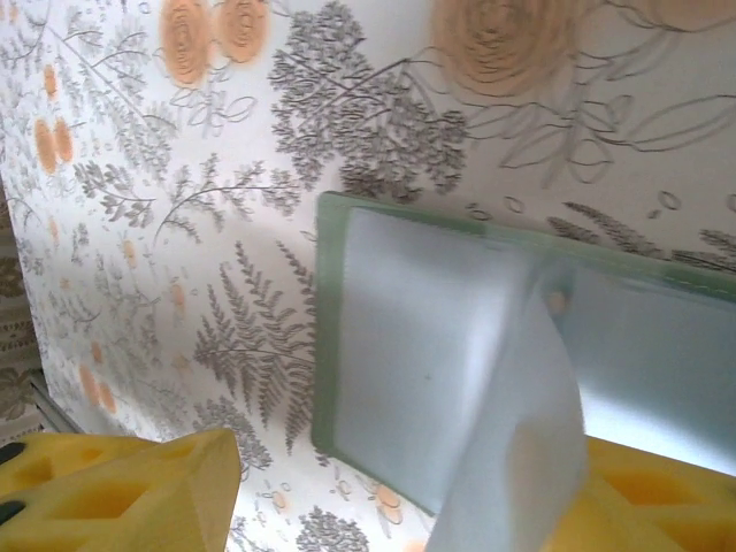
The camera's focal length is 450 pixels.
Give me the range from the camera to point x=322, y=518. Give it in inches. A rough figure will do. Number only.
8
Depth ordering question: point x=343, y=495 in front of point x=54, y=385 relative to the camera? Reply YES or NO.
YES
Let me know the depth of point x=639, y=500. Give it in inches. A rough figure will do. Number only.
3
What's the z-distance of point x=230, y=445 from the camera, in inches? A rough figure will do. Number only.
4
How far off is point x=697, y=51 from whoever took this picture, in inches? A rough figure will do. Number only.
3
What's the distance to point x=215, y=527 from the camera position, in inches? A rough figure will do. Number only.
3
